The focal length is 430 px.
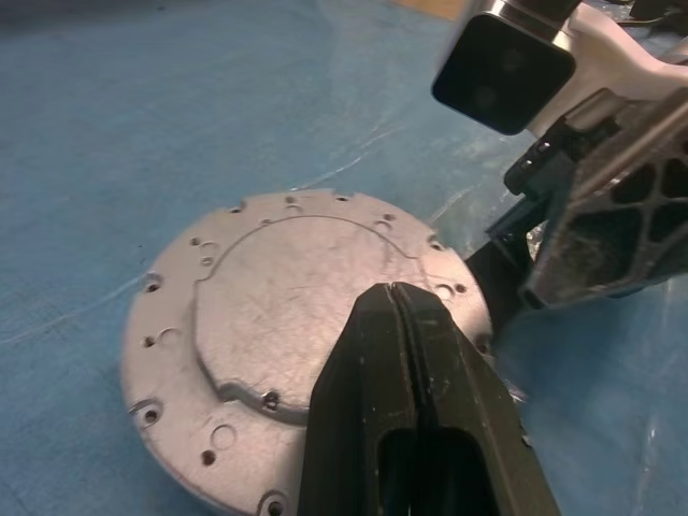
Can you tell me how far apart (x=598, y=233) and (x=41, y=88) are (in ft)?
0.954

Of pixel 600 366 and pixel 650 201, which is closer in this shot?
pixel 650 201

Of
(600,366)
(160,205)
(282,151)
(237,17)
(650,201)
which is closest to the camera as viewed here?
(650,201)

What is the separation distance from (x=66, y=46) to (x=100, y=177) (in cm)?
16.1

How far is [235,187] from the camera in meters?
0.197

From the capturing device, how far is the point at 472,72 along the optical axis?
5.70 inches

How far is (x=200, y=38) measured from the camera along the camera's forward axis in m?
0.311

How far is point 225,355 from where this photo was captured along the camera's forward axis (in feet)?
0.308

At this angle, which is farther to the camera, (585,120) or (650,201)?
(585,120)

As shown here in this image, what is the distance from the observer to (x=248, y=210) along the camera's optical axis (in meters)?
0.131

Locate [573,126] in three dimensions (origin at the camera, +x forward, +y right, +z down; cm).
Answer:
(13.1, 7.3, -4.3)

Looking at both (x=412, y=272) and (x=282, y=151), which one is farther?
(x=282, y=151)

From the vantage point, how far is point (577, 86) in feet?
0.449

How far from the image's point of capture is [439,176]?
22.1 cm

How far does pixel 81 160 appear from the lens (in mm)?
198

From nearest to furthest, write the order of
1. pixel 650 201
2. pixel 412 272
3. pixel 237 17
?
pixel 650 201
pixel 412 272
pixel 237 17

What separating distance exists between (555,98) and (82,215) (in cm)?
18.7

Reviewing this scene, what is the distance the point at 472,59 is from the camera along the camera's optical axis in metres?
0.141

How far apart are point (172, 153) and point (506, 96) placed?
0.511ft

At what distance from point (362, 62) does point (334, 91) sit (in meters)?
0.056

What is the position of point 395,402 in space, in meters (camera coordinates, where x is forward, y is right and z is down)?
(0.060, 0.007, 0.020)

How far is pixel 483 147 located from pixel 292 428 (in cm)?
21.0

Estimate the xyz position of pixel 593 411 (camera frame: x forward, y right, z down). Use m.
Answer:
(0.131, 0.079, 0.047)
